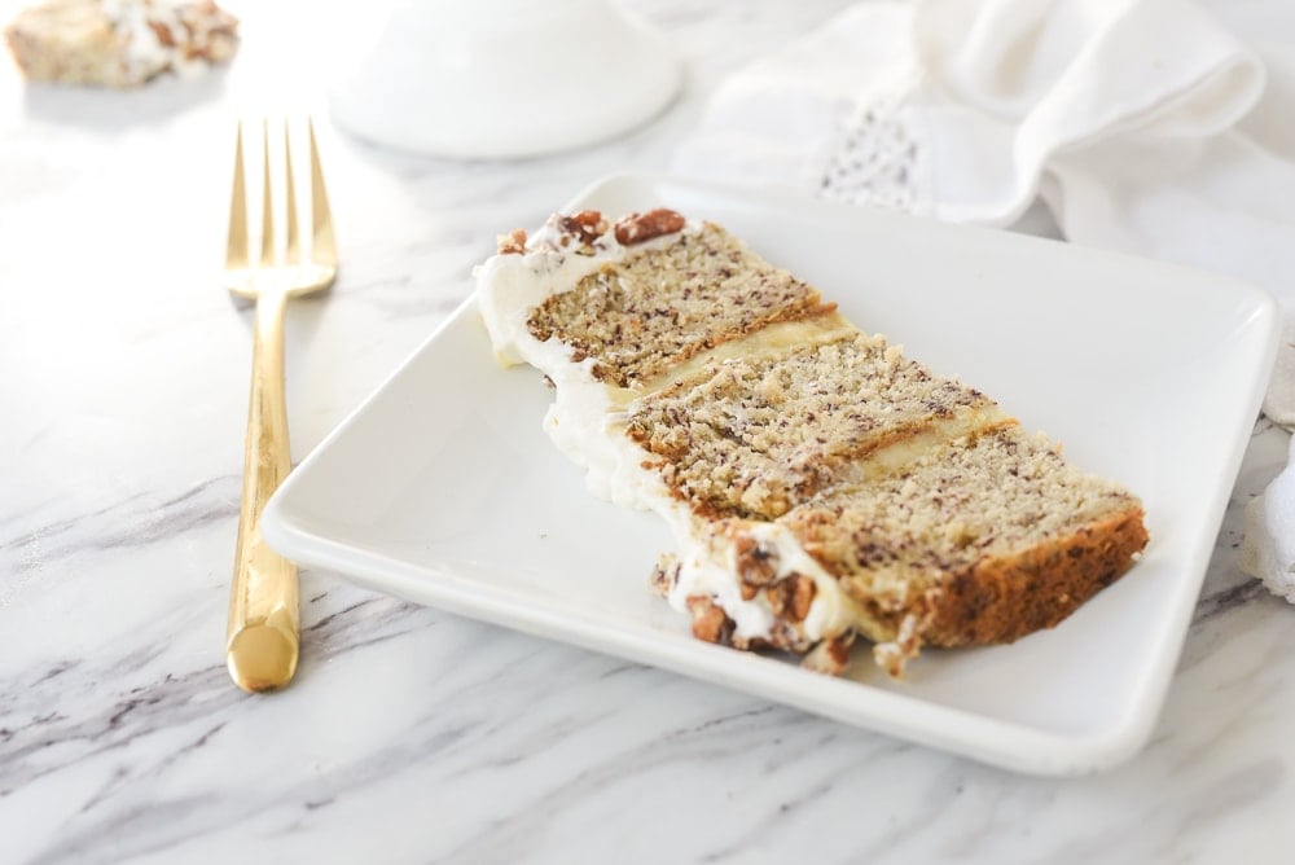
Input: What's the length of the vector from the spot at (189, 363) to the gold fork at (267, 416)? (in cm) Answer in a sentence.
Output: The vector from the spot at (189, 363) to the gold fork at (267, 416) has a length of 7.2 cm.
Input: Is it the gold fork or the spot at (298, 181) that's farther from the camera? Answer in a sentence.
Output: From the camera's viewpoint, the farther of the gold fork and the spot at (298, 181) is the spot at (298, 181).
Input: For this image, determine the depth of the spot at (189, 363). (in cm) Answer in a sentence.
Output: Relative to the camera, the spot at (189, 363) sits at a depth of 60.3 cm.
